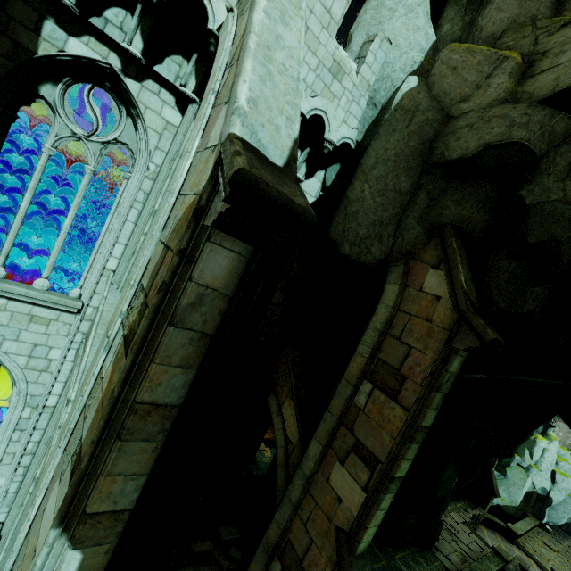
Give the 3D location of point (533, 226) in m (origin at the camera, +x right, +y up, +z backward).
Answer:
(5.34, 1.28, -6.14)

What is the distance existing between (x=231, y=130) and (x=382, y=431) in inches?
268

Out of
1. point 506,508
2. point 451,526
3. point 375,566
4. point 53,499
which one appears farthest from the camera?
point 506,508

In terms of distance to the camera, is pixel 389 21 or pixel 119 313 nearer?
pixel 119 313

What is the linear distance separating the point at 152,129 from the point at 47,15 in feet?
7.94

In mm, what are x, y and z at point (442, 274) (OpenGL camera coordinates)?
(3708, 264, -6762)

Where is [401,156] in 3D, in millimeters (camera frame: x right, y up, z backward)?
(3038, 3390, -7508)

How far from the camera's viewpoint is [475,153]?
634 cm

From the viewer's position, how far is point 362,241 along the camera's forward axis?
8008 millimetres

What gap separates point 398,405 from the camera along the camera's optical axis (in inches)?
257

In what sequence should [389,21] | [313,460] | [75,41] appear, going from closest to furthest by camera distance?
[75,41]
[313,460]
[389,21]

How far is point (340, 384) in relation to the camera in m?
7.82

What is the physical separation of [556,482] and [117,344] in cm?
4258

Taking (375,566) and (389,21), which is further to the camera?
(375,566)

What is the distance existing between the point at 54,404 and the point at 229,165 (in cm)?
867

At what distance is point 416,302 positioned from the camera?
7.02m

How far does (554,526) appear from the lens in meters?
29.6

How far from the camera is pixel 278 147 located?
310cm

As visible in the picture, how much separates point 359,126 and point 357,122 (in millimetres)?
130

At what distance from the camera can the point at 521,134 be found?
19.1 feet

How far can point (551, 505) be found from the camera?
28.5 metres

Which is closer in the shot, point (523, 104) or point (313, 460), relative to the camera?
point (523, 104)

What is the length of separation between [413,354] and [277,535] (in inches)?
244
